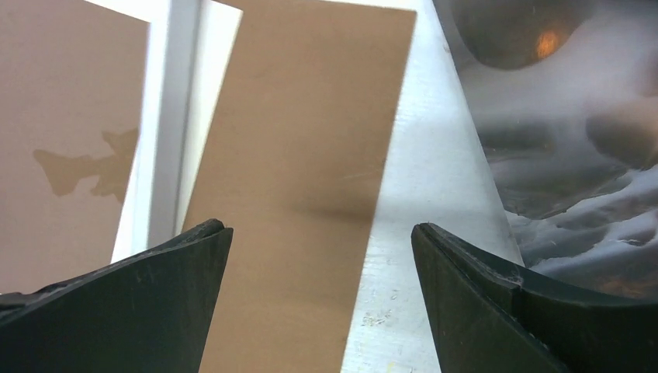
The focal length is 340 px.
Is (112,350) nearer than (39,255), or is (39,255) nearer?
(112,350)

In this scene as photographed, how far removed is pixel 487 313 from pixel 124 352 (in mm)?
85

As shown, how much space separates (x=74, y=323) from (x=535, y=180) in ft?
0.685

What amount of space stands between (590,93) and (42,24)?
1.178ft

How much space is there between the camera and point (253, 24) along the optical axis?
0.209 meters

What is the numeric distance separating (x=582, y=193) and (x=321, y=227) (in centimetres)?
15.0

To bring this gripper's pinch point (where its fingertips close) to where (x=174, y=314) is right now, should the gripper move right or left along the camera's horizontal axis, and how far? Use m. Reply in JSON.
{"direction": "left", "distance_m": 0.041}

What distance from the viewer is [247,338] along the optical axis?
242 mm

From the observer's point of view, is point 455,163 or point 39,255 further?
point 39,255

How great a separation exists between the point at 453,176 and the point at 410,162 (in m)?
0.026

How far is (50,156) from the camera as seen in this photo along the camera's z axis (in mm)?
257

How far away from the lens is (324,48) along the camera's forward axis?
20.2 centimetres

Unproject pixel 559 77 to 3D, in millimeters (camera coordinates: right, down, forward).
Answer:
(125, -58, 178)

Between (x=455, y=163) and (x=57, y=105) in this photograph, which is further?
(x=57, y=105)

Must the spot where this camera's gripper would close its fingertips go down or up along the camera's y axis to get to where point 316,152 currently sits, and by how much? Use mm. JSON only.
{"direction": "up", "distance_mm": 39}

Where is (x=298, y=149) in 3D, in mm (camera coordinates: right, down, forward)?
(-18, -23, 215)

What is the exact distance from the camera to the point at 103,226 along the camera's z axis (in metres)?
0.255

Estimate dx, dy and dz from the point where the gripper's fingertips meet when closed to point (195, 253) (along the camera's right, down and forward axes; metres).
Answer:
(-0.040, 0.004, -0.039)

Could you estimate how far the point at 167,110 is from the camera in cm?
22.8

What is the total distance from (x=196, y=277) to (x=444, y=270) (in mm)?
83

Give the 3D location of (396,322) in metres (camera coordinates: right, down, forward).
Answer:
(0.045, 0.089, 0.217)

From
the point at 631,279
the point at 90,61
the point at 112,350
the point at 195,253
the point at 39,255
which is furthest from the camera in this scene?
the point at 39,255

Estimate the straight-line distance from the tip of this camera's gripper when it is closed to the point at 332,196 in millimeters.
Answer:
66

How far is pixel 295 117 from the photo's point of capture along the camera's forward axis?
0.212 meters

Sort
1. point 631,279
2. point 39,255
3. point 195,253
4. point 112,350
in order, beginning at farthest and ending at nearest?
point 39,255
point 631,279
point 195,253
point 112,350

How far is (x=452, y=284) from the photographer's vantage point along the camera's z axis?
105 mm

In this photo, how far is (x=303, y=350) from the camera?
235 millimetres
